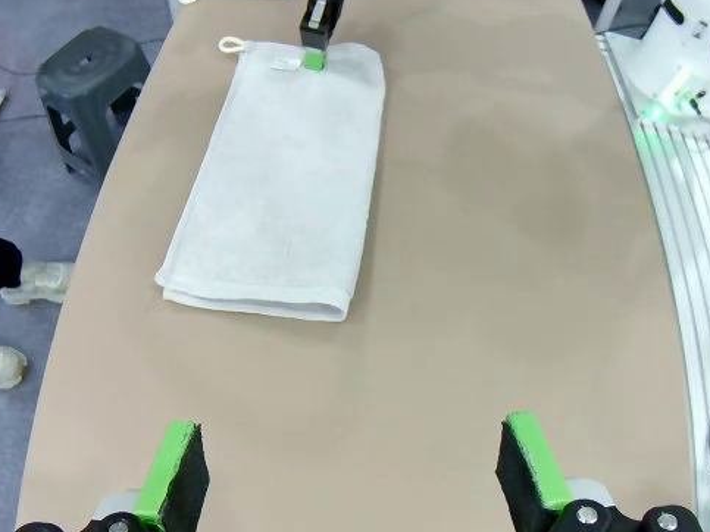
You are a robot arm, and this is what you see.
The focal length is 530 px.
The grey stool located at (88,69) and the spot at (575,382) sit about 1.386m from each other.
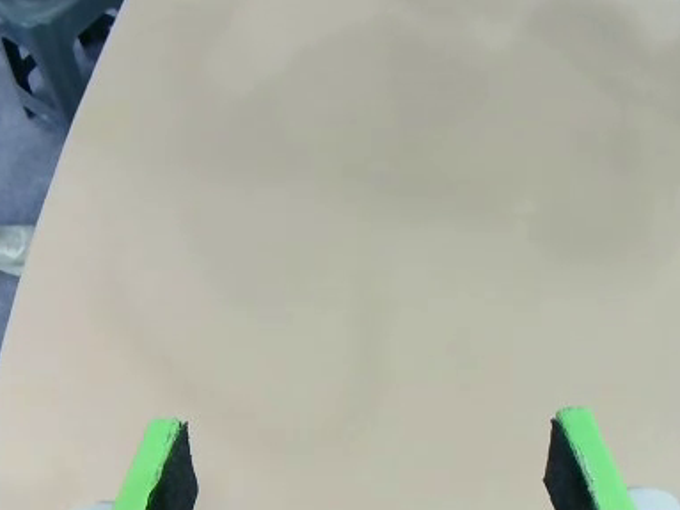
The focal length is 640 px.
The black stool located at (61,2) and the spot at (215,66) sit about 0.946m from each other.
